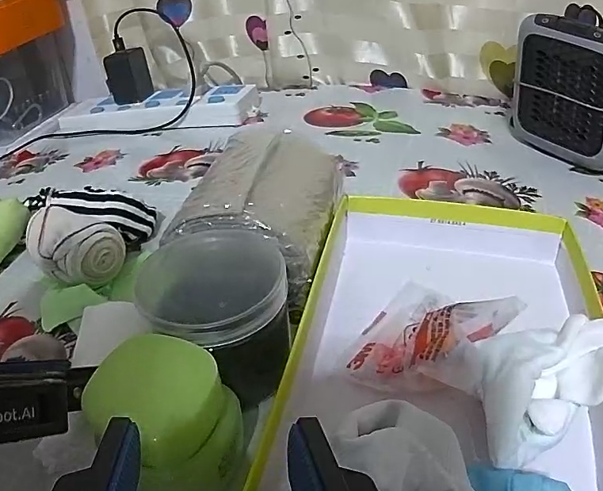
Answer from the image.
Prompt: How do the spot at column 2, row 347 and the spot at column 373, row 456 compare, which is closer to the camera?
Response: the spot at column 373, row 456

Prompt: Where along the depth axis is the box seen at column 556, row 289, counting from the camera?
Response: ~27.6 cm

Prompt: The spot at column 173, row 86 or the spot at column 85, row 166, farther from camera?
Response: the spot at column 173, row 86

Prompt: Check whether the distance from the camera to the spot at column 540, row 469 exceeds 10 cm. Reply YES or NO.
Response: YES

Prompt: What's the camera's distance to the spot at column 84, row 437?
Response: ~20.8 cm

